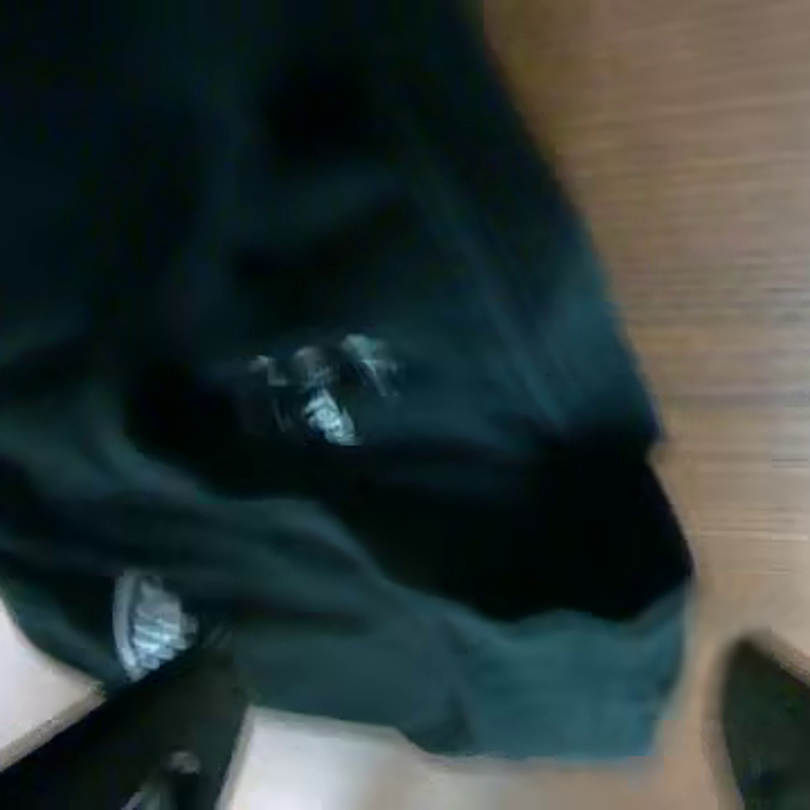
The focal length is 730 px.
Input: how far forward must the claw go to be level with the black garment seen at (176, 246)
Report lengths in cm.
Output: 6.4 cm
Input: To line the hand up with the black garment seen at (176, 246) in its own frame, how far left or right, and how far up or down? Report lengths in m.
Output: 0.056 m left, 0.041 m up
